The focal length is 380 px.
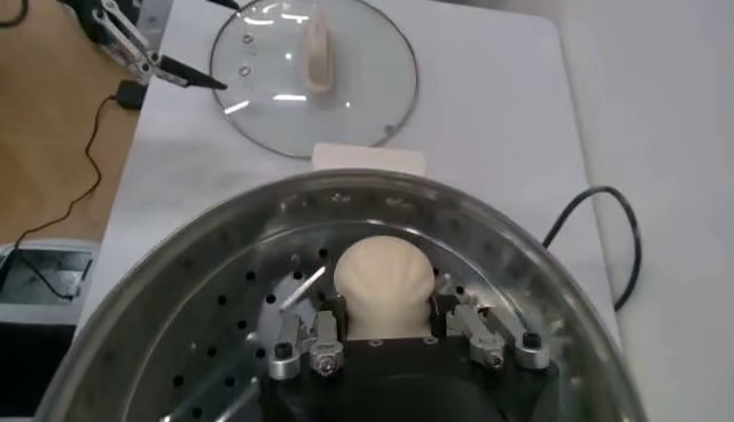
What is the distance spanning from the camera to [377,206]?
246 mm

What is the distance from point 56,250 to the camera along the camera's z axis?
34.54 inches

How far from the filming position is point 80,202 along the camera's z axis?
3.714 feet

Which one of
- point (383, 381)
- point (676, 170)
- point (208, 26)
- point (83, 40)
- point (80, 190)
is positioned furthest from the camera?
point (83, 40)

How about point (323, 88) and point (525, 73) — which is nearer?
point (323, 88)

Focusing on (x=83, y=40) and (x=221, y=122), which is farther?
(x=83, y=40)

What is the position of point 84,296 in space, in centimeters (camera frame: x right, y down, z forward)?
(-65.5, 17.9, 85.6)

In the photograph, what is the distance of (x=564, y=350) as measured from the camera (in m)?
0.222

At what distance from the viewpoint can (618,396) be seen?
7.90 inches

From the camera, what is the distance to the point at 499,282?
9.88 inches

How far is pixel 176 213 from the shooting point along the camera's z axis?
16.77 inches

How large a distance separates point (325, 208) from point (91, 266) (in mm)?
903

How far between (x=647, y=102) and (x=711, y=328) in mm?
254

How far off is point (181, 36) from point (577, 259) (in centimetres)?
59.6

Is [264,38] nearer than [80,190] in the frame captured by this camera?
Yes

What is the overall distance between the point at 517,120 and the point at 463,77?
0.099 m

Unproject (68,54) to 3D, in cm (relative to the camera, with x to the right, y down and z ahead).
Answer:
(-105.2, -57.0, 130.3)

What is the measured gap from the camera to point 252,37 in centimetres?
50.6

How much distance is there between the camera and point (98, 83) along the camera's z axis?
1.281 m

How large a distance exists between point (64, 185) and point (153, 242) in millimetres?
1022

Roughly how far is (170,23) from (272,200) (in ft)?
1.441

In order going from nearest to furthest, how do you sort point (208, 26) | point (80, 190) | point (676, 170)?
point (676, 170), point (208, 26), point (80, 190)

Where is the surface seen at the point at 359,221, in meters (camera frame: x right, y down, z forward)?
(-0.007, 0.003, 0.266)
